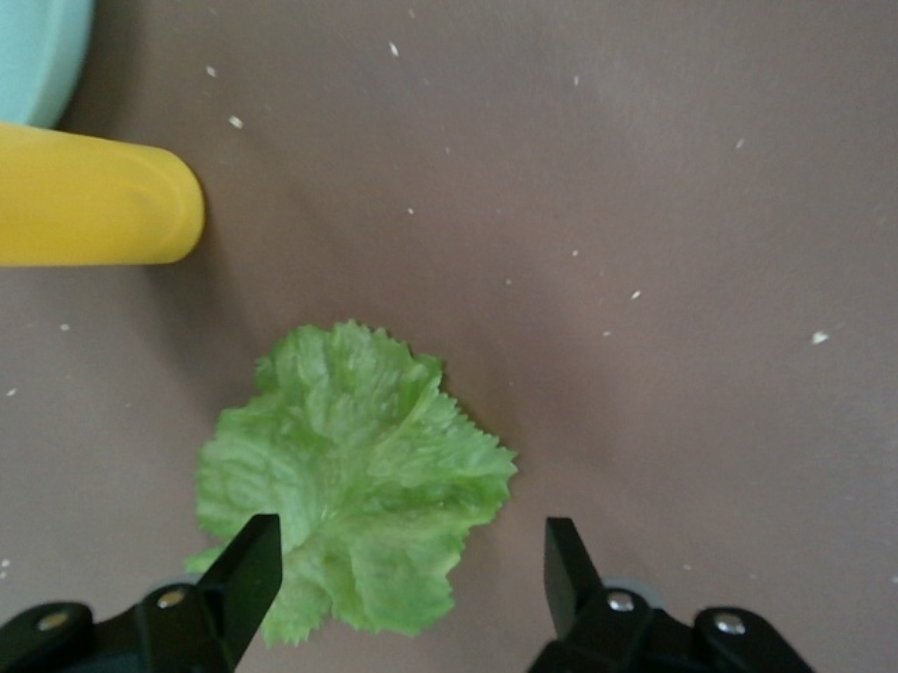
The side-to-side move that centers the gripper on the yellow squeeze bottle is 10.9cm left.
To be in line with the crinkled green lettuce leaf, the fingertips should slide 1.6cm left.
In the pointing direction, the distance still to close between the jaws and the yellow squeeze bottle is 2.5cm.
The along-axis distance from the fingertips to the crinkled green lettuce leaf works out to 3.9cm.
